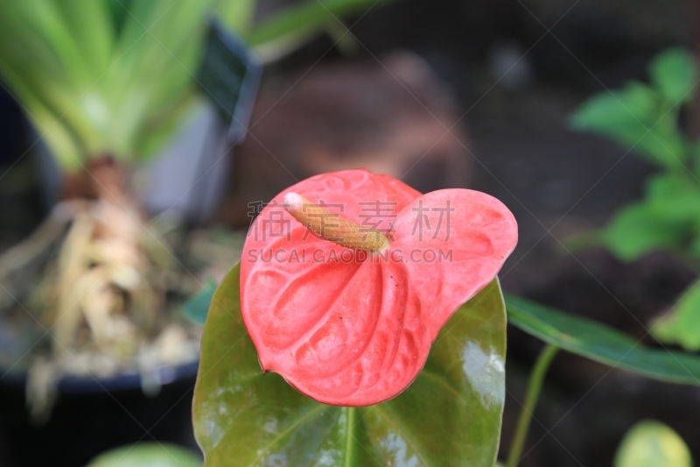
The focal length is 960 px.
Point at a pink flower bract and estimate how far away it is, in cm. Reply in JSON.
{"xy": [367, 291], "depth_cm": 31.2}
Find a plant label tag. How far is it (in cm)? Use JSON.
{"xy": [230, 77], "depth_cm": 59.9}
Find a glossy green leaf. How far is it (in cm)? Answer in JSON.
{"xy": [356, 432], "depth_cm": 32.9}
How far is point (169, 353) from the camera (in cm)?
67.4
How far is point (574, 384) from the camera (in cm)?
77.4
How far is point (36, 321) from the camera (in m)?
0.684
